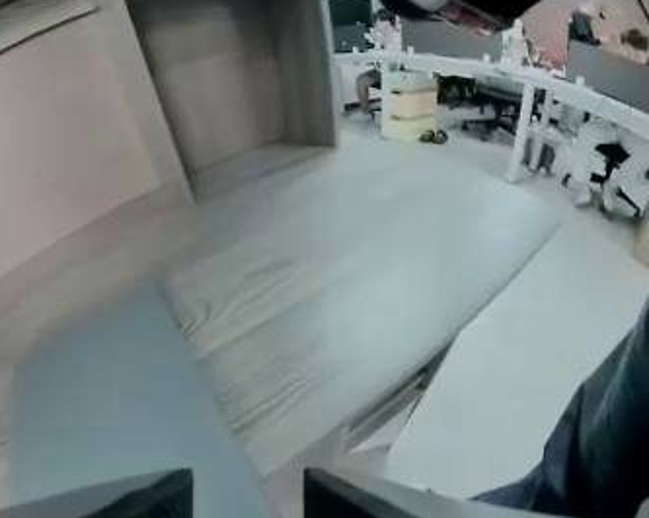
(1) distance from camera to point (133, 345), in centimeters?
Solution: It's roughly 17.8 centimeters from the lens.
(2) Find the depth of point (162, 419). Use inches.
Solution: Estimated at 5.3 inches.
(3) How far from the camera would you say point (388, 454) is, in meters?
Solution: Around 0.760 meters.
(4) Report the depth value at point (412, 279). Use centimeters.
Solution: 23.6 centimeters.
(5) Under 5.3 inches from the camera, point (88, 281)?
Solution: No
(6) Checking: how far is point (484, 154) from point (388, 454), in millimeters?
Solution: Best guess: 2703 millimeters.
